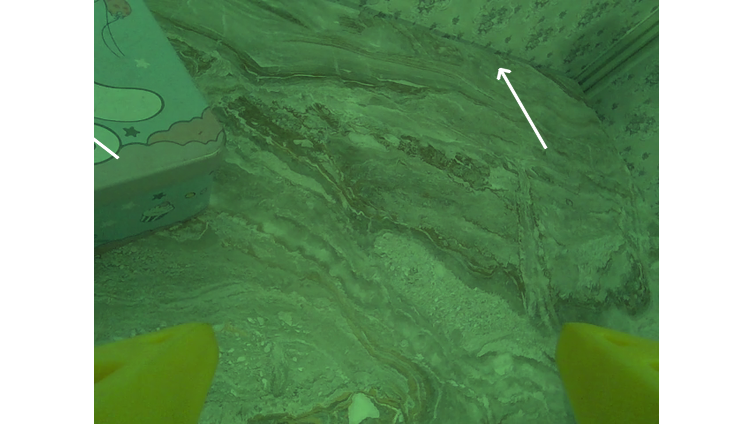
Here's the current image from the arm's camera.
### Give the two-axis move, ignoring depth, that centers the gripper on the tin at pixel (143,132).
Left by 11.1 cm, up by 3.7 cm.

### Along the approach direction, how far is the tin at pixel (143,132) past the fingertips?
Approximately 8.6 cm.

